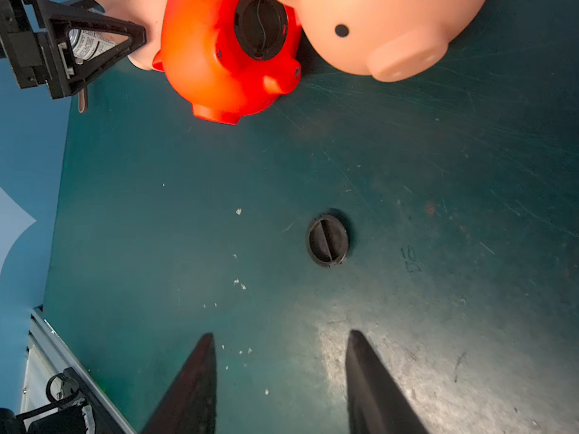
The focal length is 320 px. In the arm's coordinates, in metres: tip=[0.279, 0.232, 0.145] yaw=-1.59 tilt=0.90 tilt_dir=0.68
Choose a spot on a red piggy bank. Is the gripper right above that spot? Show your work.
Red piggy bank: pixel (227, 63)
Where the gripper would land: (413, 296)
Offset right in the picture ≈ -0.093 m
Offset up in the picture ≈ 0.145 m
Picture right, in the arm's axes = (cos(yaw), sin(yaw)) = (cos(-1.59), sin(-1.59)) = (-0.019, -1.000)
Picture up, in the arm's axes = (-sin(yaw), cos(yaw)) = (1.000, -0.019)
Move = offset right × picture right + offset up × picture up = -0.093 × (-0.019, -1.000) + 0.145 × (1.000, -0.019) = (0.147, 0.090) m
New position = tip + move = (0.279, 0.232) + (0.147, 0.090) = (0.426, 0.322) m
Distance to move = √(0.147² + 0.090²) = 0.172 m
Lined up (within 0.02 m)? 0.172 ≥ 0.02, so no
